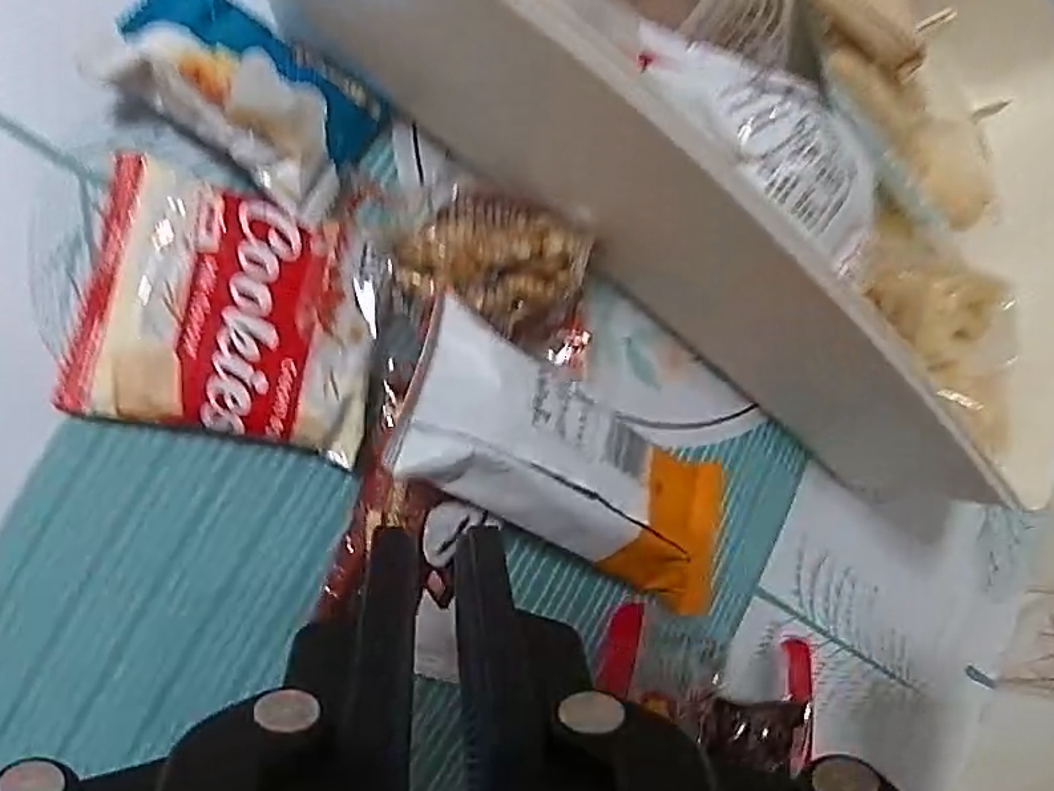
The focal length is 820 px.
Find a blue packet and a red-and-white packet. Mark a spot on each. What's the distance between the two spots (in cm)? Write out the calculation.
Blue packet: at (294, 120), depth ≈ 22.2 cm
Red-and-white packet: at (227, 313), depth ≈ 22.0 cm
Offset in the image plane ≈ 5.7 cm
Depth offset = 22.2 - 22.0 = 0.2 cm
Straight-line distance = √(offset in the image plane² + depth offset²) = √(5.7² + 0.2²) = 5.7 cm
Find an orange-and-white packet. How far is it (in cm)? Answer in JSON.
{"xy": [493, 427], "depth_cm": 21.6}
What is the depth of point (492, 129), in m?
0.229
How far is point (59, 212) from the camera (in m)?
0.214
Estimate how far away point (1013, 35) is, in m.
0.319
